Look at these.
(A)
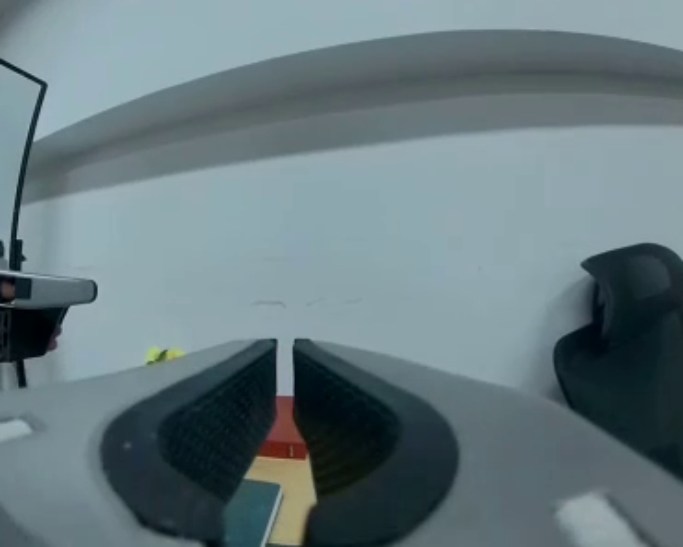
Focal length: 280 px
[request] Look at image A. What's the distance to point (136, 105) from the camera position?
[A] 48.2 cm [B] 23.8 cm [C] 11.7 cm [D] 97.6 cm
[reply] A
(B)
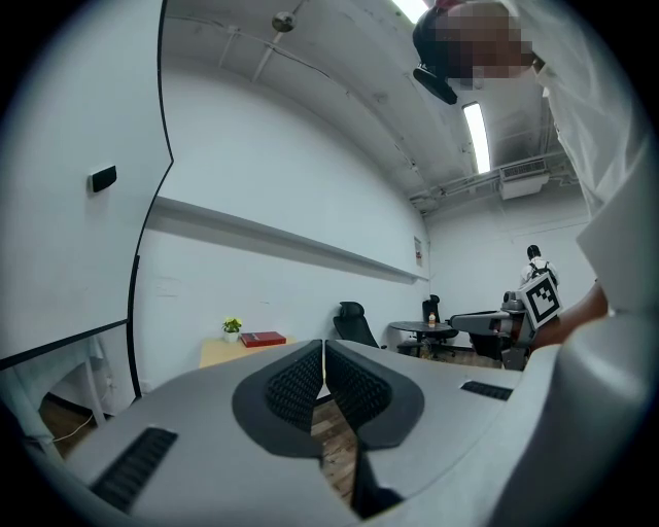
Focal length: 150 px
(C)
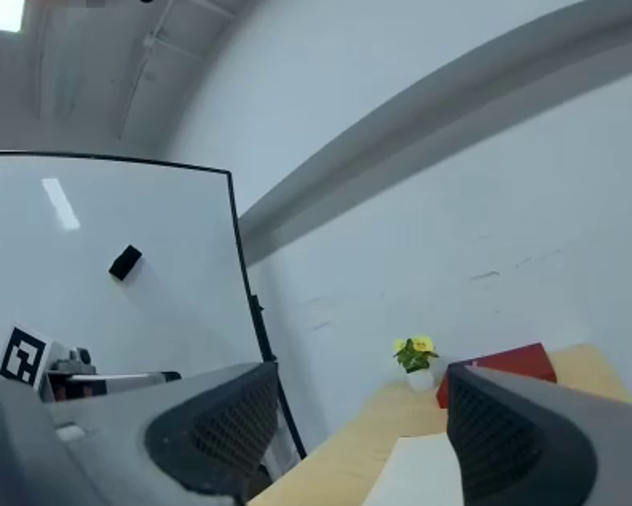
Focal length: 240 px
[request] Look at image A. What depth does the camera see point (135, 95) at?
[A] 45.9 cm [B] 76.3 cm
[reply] A
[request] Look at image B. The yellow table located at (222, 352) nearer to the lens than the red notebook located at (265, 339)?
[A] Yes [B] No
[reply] A
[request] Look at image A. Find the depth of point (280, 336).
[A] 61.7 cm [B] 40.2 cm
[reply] A
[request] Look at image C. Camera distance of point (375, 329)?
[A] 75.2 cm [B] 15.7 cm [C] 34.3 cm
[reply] A
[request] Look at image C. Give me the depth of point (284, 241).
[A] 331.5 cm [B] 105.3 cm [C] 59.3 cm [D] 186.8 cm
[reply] B
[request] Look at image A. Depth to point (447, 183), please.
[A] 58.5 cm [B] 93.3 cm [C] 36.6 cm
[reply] A
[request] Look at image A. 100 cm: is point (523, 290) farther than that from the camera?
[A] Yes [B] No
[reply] B
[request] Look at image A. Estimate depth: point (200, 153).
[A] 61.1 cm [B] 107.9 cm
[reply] A
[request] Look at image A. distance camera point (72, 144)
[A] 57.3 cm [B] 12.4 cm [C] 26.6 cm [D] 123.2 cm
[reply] A
